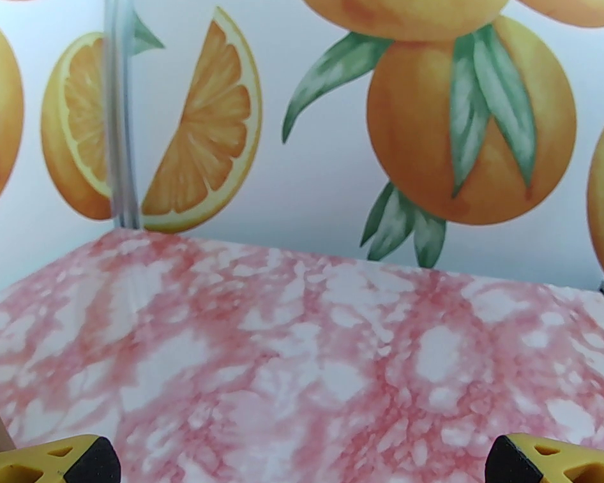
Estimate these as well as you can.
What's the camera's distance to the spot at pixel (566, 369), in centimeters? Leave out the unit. 30.6
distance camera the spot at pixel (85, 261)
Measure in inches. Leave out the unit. 19.9
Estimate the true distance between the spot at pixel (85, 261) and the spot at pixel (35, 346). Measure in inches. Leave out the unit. 7.8
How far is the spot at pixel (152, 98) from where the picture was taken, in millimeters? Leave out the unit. 597
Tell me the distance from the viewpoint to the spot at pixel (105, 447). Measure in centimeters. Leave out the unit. 8.5
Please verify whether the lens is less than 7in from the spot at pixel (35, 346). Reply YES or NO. NO
